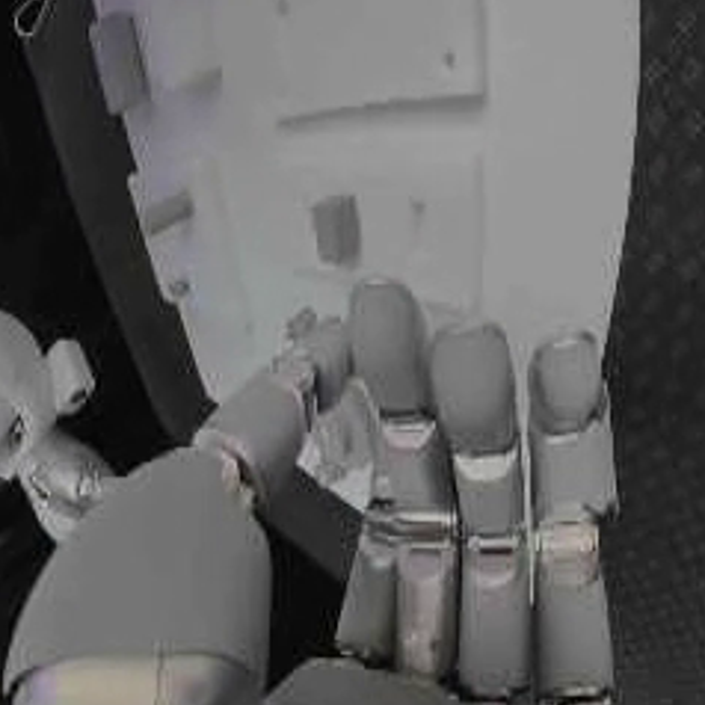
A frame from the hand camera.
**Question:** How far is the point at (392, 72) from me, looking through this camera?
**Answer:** It's about 13.9 centimetres away.

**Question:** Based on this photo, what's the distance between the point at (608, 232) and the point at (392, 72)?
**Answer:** About 8.7 centimetres apart.

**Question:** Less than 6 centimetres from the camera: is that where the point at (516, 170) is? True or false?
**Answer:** false

